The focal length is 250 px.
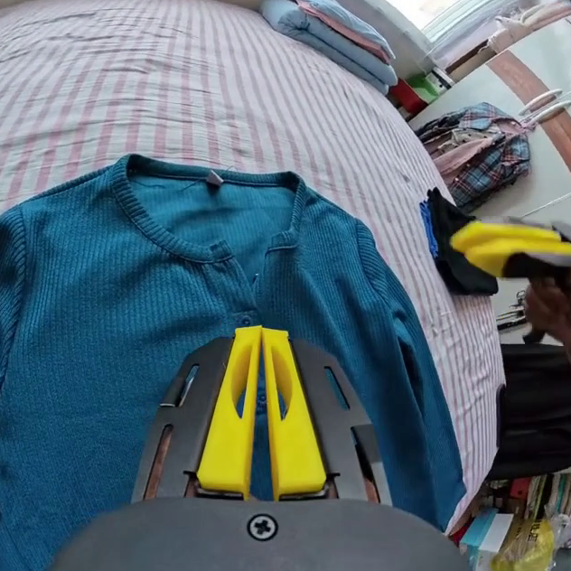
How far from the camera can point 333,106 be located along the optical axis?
0.669 m

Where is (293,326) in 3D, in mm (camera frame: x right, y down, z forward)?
(10, 48, 302)

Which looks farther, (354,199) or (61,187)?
(354,199)

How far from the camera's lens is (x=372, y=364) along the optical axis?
0.352m

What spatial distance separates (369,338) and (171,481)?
0.344 m

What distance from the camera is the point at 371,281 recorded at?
396mm

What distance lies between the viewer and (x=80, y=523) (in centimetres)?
11.1

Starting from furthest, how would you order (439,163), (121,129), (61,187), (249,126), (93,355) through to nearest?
(439,163) → (249,126) → (121,129) → (61,187) → (93,355)

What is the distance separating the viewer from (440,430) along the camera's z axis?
417mm

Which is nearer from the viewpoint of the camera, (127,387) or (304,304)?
(127,387)

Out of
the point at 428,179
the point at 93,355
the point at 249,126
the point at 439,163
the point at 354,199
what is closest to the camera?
the point at 93,355

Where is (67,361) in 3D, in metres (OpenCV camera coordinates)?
(-0.201, 0.062, 0.172)

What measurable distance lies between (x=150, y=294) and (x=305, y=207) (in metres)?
0.264

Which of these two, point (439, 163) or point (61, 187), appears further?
point (439, 163)

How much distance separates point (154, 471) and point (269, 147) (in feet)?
1.575

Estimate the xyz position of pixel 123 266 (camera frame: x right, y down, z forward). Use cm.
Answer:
(-16.2, -2.4, 22.6)

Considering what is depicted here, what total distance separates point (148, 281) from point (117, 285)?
0.033 meters

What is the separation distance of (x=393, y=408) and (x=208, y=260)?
1.097 ft

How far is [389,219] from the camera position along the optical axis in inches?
22.32

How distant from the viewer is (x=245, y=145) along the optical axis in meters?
0.397

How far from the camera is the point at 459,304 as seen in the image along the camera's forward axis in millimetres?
628

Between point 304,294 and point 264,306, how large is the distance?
0.176 feet

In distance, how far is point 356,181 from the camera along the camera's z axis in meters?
0.544
